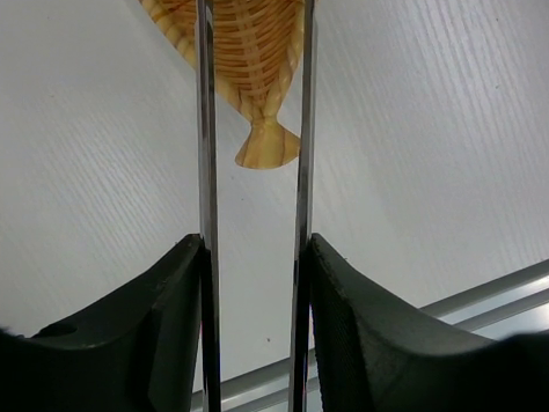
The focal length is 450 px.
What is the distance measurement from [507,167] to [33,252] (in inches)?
11.33

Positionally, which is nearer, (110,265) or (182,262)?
(182,262)

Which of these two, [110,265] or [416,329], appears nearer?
[416,329]

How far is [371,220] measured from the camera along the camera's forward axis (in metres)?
0.271

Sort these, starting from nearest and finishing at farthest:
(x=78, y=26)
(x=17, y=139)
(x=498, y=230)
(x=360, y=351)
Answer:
(x=360, y=351)
(x=78, y=26)
(x=17, y=139)
(x=498, y=230)

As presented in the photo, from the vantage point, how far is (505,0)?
22.7 cm

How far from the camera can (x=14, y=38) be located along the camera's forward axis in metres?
0.228

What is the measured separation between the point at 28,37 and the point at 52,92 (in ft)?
0.099

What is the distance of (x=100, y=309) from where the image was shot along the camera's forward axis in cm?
8.5

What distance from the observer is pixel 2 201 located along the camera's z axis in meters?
0.263

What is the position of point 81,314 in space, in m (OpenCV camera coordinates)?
(-0.036, 0.020, 0.083)

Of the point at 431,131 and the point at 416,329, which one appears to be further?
the point at 431,131

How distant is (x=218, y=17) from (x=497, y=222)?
19.6cm

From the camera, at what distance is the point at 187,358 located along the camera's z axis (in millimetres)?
111

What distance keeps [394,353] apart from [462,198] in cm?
23.1

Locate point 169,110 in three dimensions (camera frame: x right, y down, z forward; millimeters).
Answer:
(-58, -53, 244)

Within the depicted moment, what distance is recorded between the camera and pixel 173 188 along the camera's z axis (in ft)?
0.857

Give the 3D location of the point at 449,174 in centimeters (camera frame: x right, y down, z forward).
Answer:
(9.9, -1.8, 26.1)

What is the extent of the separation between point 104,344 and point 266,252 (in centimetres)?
22.0

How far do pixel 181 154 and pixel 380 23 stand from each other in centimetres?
12.7

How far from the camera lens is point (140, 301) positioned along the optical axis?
8.9 cm

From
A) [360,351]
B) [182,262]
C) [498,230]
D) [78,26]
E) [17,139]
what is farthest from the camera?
[498,230]

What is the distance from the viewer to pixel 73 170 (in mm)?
256
